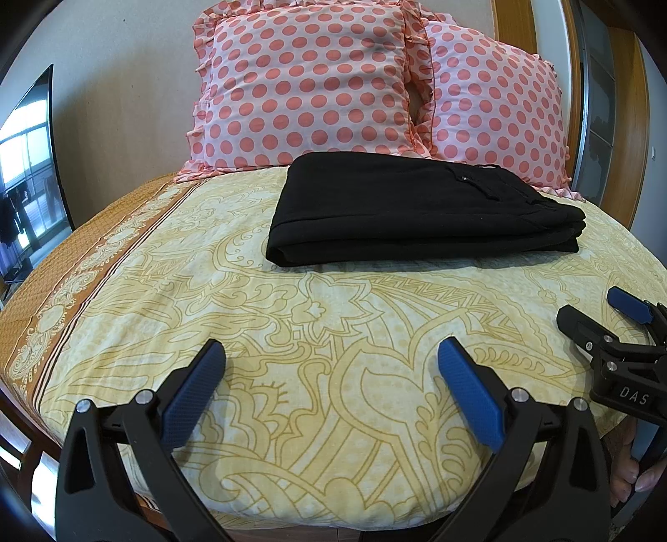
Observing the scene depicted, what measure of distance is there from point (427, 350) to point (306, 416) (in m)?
0.065

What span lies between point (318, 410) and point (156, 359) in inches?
3.51

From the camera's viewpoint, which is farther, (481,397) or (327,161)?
(327,161)

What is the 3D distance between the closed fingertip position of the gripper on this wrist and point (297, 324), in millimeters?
20

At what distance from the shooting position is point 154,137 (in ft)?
1.584

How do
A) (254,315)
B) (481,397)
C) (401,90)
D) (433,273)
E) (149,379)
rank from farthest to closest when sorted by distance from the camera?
1. (401,90)
2. (433,273)
3. (254,315)
4. (149,379)
5. (481,397)

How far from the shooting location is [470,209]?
0.197m

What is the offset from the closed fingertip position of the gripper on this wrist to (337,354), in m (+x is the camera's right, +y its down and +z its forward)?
(0.002, 0.003, -0.015)

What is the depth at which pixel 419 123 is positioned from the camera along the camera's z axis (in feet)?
1.547

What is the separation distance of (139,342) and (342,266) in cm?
14.1

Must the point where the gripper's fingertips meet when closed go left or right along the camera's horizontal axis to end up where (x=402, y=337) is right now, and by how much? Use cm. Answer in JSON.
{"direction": "right", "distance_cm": 3.5}

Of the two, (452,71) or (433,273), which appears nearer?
(433,273)

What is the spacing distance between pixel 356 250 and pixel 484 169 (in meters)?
0.297

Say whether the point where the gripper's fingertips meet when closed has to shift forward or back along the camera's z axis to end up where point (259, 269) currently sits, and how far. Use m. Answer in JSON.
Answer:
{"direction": "forward", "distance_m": 0.040}

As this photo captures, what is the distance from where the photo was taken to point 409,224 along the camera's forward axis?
16.1 centimetres

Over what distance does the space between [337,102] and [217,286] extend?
0.392m

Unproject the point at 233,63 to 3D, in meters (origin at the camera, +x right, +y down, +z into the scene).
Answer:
(-0.194, -0.407, 0.343)

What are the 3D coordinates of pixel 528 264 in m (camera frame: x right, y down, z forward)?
(0.169, -0.007, 0.173)

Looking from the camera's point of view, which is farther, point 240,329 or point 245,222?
point 245,222

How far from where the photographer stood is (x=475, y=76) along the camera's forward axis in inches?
13.16

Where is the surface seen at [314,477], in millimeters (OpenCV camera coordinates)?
(-7, 73, 70)

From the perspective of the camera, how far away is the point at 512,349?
0.109m

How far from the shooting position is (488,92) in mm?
339

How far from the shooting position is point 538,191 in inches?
15.59

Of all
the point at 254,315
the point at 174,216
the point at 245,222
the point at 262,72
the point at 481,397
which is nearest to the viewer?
the point at 481,397

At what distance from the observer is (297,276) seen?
0.539 feet

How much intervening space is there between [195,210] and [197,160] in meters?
0.276
